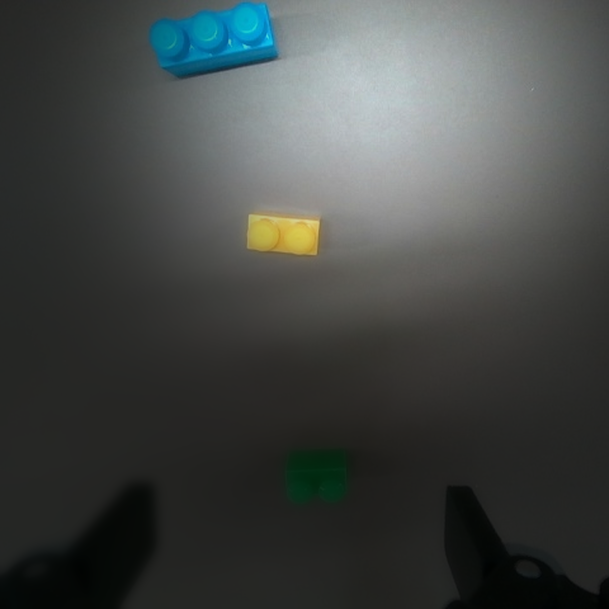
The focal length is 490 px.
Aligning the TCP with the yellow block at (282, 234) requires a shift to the left.
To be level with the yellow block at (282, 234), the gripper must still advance 0.28 meters.
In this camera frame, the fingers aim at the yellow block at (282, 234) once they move up.
